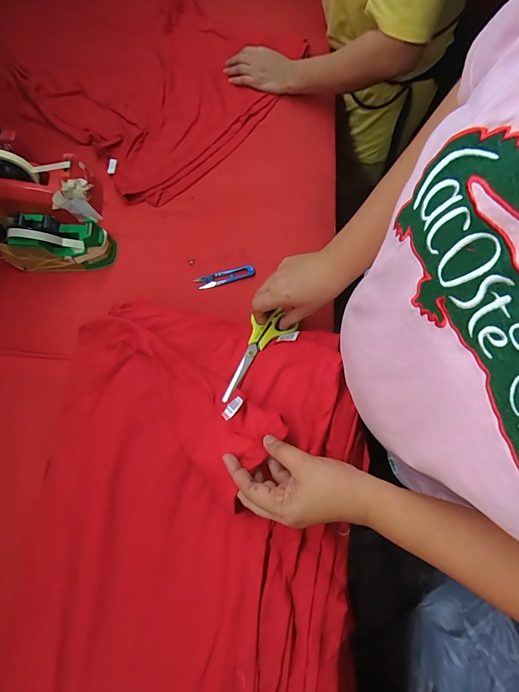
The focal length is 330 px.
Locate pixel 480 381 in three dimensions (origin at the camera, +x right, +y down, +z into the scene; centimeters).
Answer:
(12.8, 2.0, 19.2)

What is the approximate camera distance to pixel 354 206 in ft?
3.117

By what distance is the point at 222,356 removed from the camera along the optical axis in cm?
50.3

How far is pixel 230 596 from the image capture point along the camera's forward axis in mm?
407

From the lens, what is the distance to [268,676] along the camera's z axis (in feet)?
1.239

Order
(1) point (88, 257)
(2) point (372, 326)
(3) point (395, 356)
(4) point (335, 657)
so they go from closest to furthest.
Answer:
(3) point (395, 356) < (2) point (372, 326) < (4) point (335, 657) < (1) point (88, 257)

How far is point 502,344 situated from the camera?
7.15 inches

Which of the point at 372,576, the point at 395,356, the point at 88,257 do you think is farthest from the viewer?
the point at 372,576

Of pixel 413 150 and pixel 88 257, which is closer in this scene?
pixel 413 150

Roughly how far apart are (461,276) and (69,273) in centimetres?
60.7

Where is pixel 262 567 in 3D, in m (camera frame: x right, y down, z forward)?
(0.004, 0.266, 0.398)

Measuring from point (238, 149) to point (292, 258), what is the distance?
1.141ft

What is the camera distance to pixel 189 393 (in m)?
0.464

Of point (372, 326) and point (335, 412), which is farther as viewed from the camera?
point (335, 412)

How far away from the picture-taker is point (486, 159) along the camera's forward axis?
0.605ft

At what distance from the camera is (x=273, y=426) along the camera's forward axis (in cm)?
40.5

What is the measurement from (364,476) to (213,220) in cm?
49.1

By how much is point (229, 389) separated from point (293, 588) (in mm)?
254

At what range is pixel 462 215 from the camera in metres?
0.190

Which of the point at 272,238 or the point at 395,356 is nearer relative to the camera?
the point at 395,356

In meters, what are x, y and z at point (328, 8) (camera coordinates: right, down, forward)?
(0.142, -0.691, 0.680)

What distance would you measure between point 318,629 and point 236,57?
98.4 centimetres

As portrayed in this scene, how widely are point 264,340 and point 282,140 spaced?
1.423 feet
